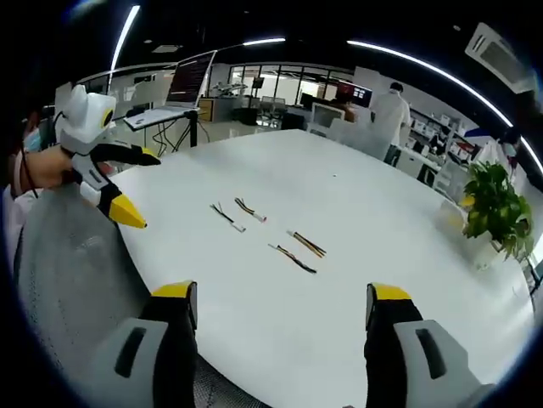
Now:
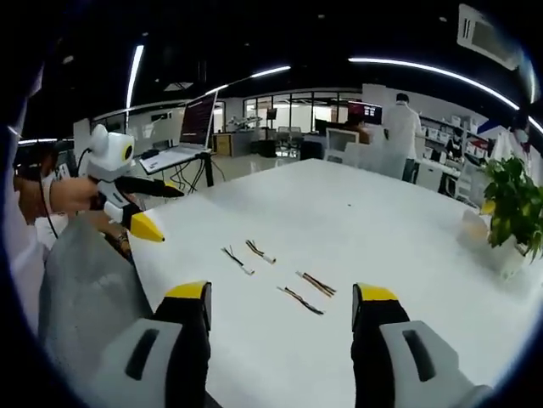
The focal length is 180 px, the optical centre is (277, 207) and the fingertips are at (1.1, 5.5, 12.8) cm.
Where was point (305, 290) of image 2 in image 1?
[297, 249]
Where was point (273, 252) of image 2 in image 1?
[263, 211]
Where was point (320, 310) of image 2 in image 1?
[312, 269]
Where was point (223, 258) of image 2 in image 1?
[212, 215]
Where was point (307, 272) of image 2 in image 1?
[298, 232]
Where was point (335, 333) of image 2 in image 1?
[328, 292]
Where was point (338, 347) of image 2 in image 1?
[331, 305]
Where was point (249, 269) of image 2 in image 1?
[240, 226]
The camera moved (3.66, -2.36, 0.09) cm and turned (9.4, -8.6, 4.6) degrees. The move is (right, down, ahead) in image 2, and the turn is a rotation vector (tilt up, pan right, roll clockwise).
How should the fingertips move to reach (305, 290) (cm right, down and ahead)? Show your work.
In image 1: (297, 249)
Lens distortion: too large to triangulate
Estimated depth ~ 27.5 cm
Right of the camera ~ 4.8 cm
Down from the camera ~ 13.8 cm
Offset = (right, down, depth) - fingertips = (4.8, 13.8, 27.5) - (1.1, 5.5, 12.8) = (3.7, 8.3, 14.7) cm
Between the fingers? no
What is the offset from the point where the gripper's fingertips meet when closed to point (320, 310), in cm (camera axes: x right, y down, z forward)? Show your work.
In image 1: (312, 269)
Lens distortion: too large to triangulate
Estimated depth ~ 23.7 cm
Right of the camera ~ 6.6 cm
Down from the camera ~ 15.7 cm
Offset = (right, down, depth) - fingertips = (6.6, 15.7, 23.7) - (1.1, 5.5, 12.8) = (5.5, 10.2, 10.9) cm
Between the fingers? no
